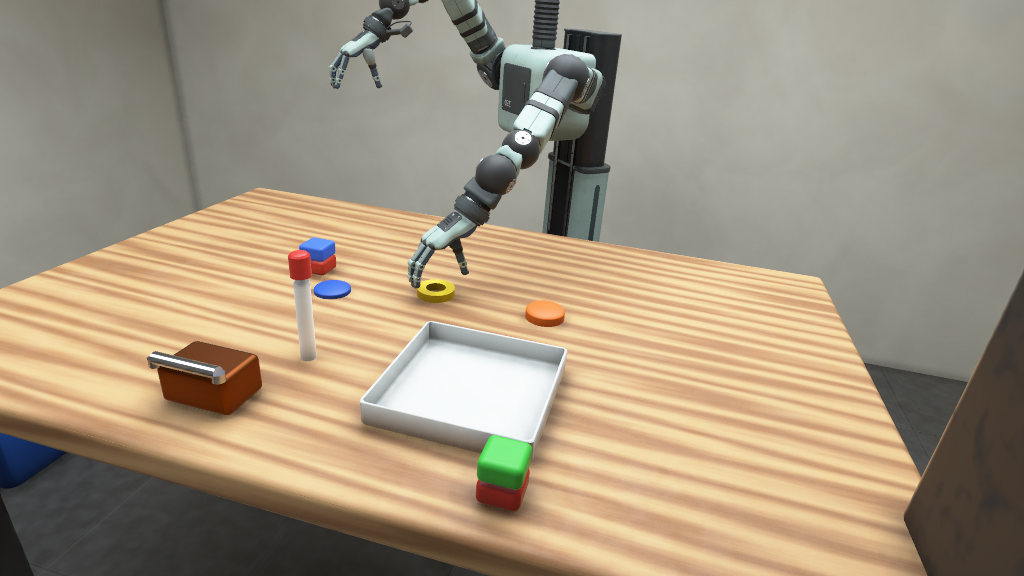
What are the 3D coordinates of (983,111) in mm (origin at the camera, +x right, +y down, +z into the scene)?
(1625, -608, 2023)

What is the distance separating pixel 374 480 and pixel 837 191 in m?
2.204

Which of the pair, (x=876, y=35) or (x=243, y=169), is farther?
(x=243, y=169)

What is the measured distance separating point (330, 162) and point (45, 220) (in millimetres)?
1140

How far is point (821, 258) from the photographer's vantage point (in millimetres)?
2363

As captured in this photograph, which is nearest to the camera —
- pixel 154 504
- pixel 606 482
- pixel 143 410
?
pixel 606 482

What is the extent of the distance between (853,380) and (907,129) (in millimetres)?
1662

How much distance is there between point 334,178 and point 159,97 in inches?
34.89

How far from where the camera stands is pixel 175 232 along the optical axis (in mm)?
1237

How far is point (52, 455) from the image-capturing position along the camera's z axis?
1660 millimetres

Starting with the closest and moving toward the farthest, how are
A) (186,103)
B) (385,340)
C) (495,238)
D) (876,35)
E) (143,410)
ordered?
(143,410)
(385,340)
(495,238)
(876,35)
(186,103)

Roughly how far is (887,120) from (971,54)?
0.299 metres

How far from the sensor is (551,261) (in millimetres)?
1237

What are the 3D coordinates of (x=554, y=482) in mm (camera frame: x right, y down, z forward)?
(48, 219, 661)

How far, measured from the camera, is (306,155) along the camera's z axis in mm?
2800

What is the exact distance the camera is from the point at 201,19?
2.661 meters

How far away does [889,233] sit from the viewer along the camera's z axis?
225.9 centimetres

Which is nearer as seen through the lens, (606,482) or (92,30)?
(606,482)

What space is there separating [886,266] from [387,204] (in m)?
2.144

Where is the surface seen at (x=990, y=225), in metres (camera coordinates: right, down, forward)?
(1.759, -0.230, 2.157)

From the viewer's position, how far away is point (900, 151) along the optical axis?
2138mm

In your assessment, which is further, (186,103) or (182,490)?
(186,103)

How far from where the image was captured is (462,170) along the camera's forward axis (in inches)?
103.15
